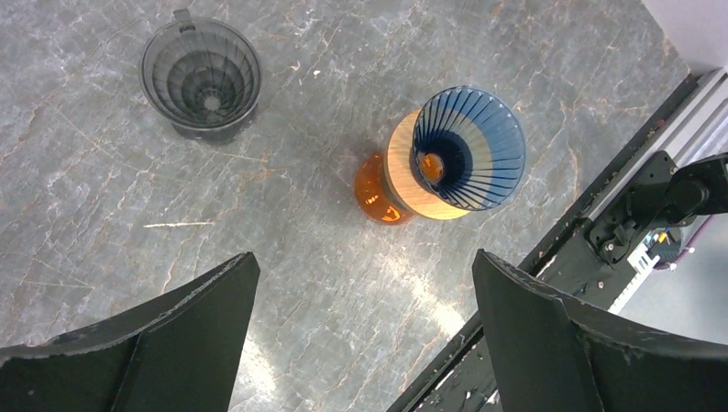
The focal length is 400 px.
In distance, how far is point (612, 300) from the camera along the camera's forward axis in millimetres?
544

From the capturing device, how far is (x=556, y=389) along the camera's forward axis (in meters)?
0.084

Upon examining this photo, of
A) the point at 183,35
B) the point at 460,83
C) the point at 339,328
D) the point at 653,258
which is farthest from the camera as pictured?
the point at 653,258

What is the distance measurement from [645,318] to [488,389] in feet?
0.899

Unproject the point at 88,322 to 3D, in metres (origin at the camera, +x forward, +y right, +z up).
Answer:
(0.389, -0.272, -0.115)

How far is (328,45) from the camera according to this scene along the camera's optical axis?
48.2 centimetres

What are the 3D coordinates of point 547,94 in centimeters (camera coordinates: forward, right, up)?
(55.6, 26.0, 15.8)

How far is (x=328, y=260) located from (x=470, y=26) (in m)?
0.366

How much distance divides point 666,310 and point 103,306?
0.727m

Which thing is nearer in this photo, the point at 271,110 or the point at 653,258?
the point at 271,110

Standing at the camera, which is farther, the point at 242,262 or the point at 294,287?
the point at 294,287

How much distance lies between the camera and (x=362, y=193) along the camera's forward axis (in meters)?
0.455

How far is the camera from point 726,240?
611 millimetres

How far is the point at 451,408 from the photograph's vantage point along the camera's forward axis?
472 mm

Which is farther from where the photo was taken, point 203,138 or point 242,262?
point 203,138

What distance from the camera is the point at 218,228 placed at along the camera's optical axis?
16.90 inches

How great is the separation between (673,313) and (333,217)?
525 millimetres

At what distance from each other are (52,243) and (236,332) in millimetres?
376

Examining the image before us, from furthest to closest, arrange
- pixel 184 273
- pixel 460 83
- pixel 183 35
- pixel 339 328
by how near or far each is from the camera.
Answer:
pixel 460 83, pixel 339 328, pixel 184 273, pixel 183 35

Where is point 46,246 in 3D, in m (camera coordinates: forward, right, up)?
(0.388, -0.312, -0.040)

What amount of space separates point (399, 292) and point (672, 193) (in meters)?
0.357

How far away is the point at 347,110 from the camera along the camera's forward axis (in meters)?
0.479

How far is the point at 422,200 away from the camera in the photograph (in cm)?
33.8
